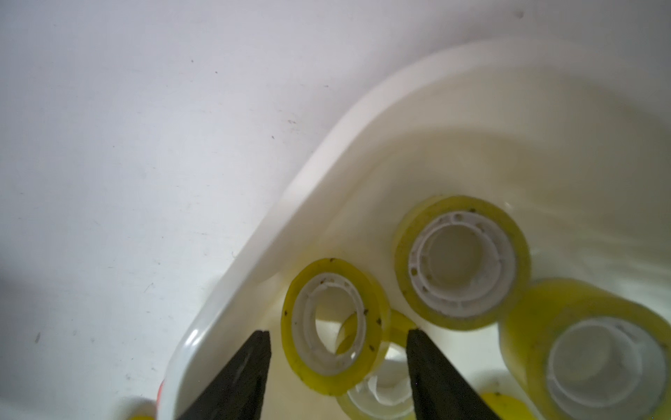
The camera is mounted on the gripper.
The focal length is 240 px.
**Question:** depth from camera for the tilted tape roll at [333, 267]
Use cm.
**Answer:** about 10.5 centimetres

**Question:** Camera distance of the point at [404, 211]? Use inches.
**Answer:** about 4.7 inches

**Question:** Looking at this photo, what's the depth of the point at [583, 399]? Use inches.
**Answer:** about 3.3 inches

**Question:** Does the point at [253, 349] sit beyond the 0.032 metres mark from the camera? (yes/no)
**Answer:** yes

